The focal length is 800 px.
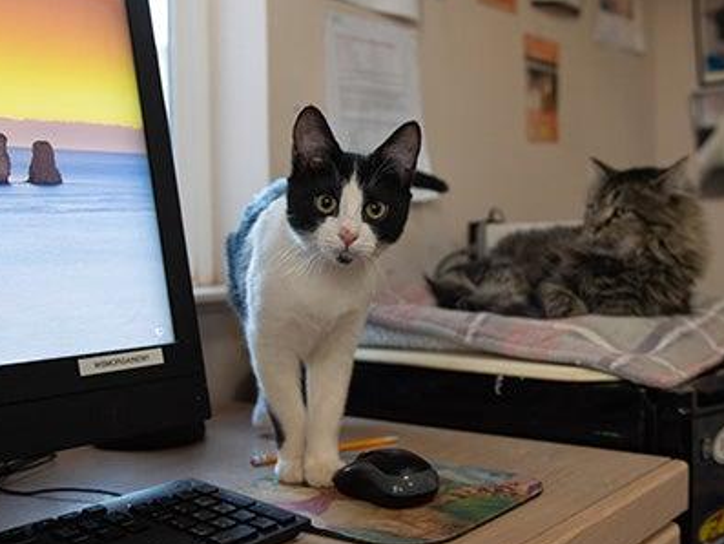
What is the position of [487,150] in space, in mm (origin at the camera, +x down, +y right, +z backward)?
(-258, 270, -1685)

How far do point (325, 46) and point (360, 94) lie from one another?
10 centimetres

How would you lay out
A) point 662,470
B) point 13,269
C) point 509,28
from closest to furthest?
point 13,269 → point 662,470 → point 509,28

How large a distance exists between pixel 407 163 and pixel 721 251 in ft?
5.40

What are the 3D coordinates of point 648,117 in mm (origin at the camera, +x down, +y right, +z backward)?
(-441, 820, -2222)

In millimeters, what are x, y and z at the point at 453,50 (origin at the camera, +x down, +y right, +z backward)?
(-442, 184, -1583)

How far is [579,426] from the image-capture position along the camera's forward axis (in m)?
0.96

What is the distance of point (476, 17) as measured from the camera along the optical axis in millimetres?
1637

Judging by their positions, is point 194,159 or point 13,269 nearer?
point 13,269

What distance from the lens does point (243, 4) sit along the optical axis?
4.21ft

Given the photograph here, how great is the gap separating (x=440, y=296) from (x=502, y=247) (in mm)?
173

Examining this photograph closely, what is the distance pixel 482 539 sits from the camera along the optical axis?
0.64 meters

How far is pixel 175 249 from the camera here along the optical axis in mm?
735

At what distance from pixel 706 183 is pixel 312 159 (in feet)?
5.64

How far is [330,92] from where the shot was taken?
53.0 inches

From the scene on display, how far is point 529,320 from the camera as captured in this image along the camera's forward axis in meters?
1.08

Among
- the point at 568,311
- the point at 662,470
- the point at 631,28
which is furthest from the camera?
the point at 631,28

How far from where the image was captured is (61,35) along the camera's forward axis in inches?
27.5

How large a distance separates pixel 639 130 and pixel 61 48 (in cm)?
181

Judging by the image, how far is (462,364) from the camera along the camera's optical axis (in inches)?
41.5

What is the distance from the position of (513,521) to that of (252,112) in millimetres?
814

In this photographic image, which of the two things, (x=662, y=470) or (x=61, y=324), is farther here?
(x=662, y=470)

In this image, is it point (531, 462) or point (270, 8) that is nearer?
point (531, 462)
